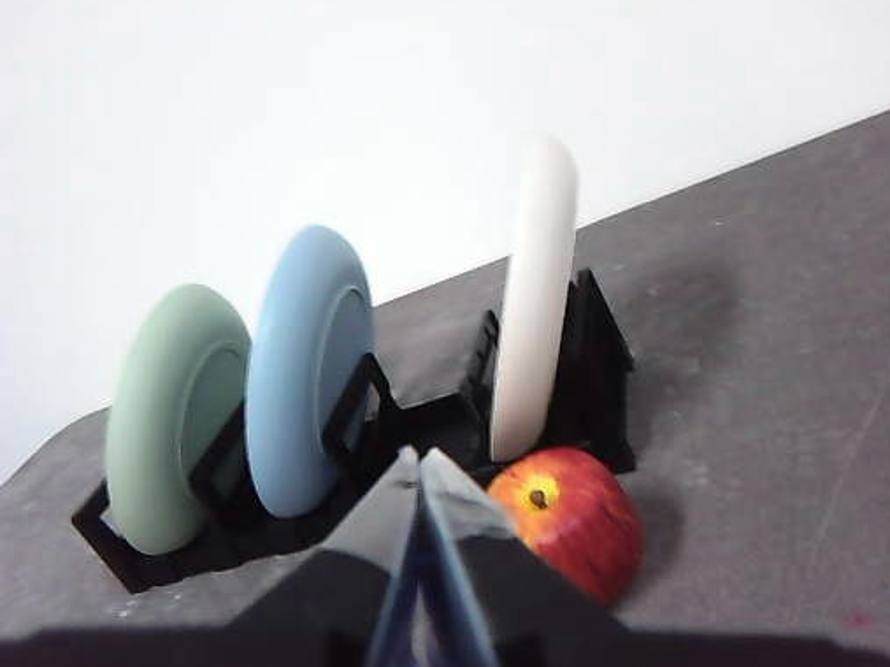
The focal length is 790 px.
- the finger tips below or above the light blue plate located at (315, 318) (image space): below
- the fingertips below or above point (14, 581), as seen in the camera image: above
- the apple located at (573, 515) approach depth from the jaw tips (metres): 0.182
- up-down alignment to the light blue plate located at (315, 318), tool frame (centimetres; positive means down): +9.2
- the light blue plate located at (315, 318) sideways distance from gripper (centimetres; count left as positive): +6.1
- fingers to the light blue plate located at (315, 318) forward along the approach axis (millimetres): 318
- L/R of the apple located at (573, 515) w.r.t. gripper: right
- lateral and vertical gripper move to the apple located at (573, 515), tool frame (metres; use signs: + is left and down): [-0.068, +0.135]
